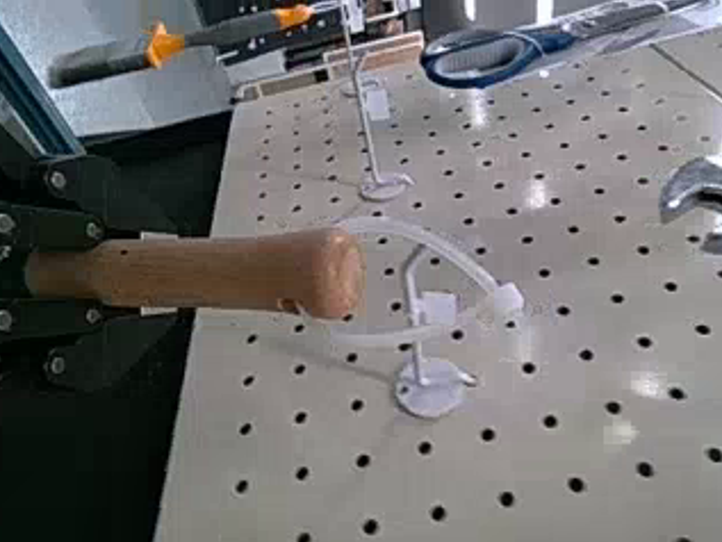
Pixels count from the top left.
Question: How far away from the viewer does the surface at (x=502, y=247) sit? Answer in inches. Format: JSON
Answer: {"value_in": 11.8}

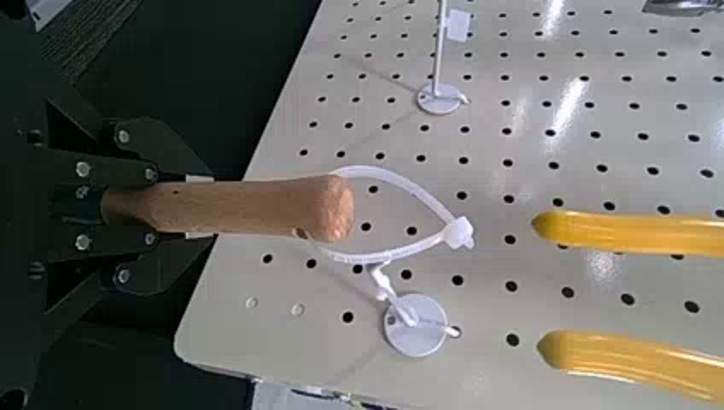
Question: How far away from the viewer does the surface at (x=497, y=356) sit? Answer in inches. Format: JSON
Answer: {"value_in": 7.2}

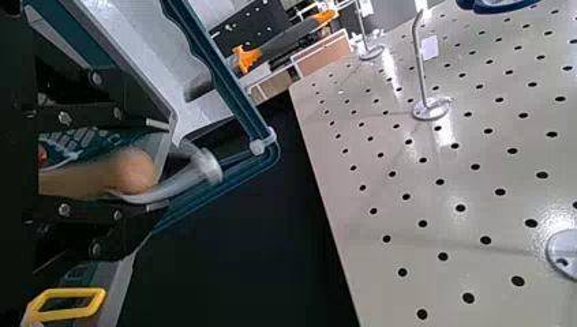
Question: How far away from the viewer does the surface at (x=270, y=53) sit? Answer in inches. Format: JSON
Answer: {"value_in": 16.0}

